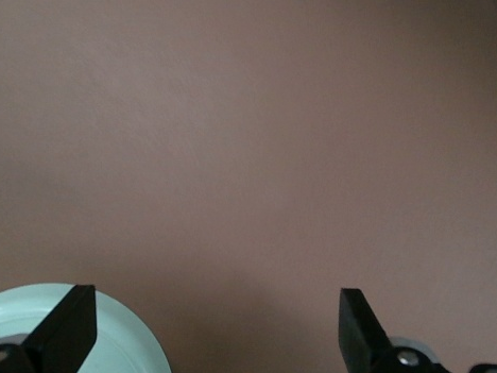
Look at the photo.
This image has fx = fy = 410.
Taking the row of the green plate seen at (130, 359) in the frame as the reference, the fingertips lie above it.
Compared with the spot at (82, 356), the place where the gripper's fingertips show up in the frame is higher.
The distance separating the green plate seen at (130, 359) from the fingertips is 16 centimetres.
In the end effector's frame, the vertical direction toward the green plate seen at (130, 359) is down.
